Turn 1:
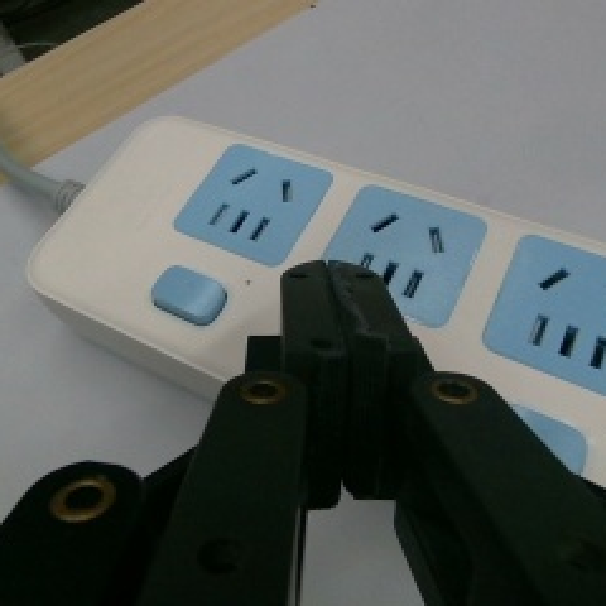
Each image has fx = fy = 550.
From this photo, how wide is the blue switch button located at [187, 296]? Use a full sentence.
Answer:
A gripper closing on the blue switch button located at [187, 296] needs an opening of about 1.2 centimetres.
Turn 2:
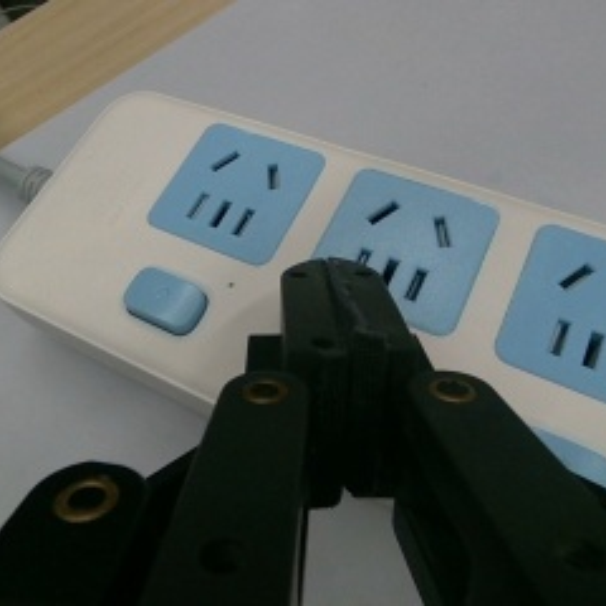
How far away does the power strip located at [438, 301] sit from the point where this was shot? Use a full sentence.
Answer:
Along the camera's viewing axis, the power strip located at [438, 301] is 11.3 centimetres out.
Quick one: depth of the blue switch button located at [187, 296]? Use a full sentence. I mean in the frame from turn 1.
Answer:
The camera is separated from the blue switch button located at [187, 296] by 13.3 centimetres.
